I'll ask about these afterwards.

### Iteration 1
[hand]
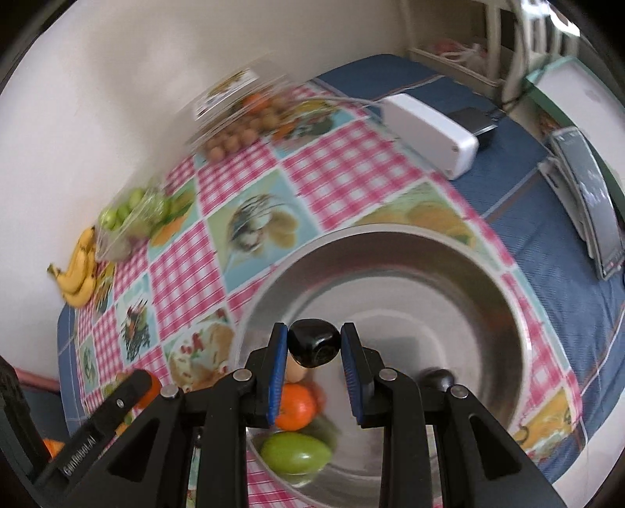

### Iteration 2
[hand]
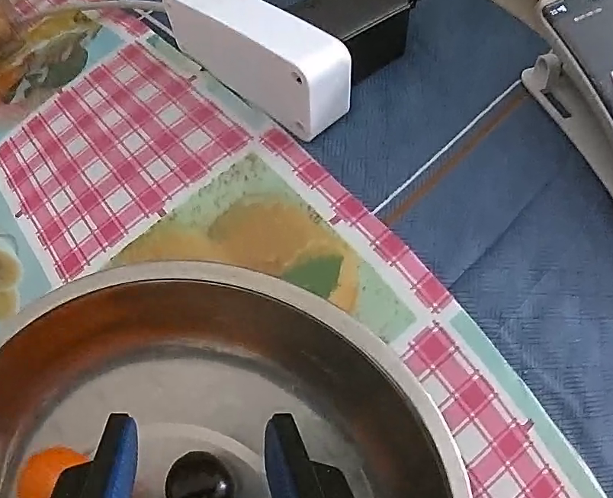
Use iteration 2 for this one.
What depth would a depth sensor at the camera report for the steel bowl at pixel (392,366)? 0.154 m.

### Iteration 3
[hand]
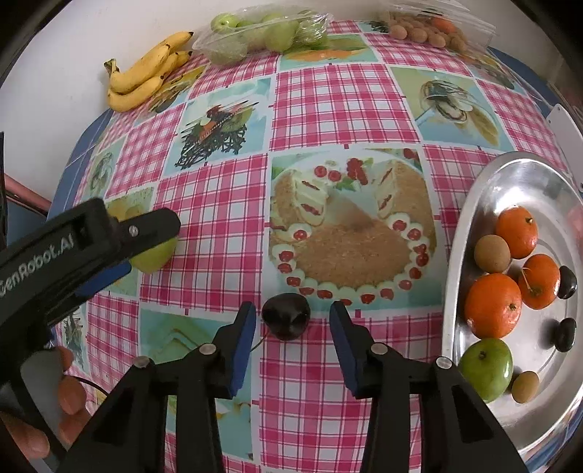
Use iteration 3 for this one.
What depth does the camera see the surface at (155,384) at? 0.060 m.
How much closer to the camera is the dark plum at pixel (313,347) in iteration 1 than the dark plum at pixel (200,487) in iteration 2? 0.035 m.
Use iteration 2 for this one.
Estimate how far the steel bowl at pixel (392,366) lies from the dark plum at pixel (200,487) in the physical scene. 0.081 m.
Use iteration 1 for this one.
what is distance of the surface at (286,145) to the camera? 0.291 m.
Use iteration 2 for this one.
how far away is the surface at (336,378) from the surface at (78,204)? 0.166 m.
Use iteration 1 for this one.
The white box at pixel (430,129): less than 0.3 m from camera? Yes.
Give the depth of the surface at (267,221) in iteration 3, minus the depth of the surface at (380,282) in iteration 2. -0.046 m.
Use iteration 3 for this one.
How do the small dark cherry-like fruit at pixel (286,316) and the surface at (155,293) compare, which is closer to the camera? The small dark cherry-like fruit at pixel (286,316).
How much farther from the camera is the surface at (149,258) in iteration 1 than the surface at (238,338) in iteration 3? 0.232 m.
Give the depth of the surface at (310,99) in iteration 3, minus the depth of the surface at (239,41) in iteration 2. -0.038 m.
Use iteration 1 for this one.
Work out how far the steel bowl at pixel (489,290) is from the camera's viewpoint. 0.141 m.
